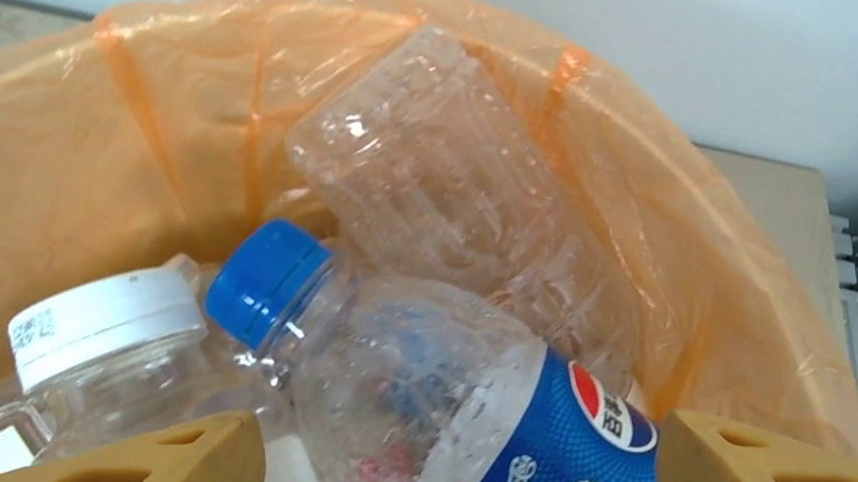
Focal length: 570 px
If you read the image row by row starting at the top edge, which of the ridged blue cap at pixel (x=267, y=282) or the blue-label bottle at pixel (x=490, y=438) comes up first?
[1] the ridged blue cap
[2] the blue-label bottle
[1] the ridged blue cap
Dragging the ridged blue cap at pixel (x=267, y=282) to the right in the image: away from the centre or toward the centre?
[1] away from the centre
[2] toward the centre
[2] toward the centre
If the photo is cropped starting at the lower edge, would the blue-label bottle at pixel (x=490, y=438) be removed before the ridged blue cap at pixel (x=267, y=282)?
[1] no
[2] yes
[2] yes
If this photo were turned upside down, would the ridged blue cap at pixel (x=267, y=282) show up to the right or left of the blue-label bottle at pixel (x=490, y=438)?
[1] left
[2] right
[2] right
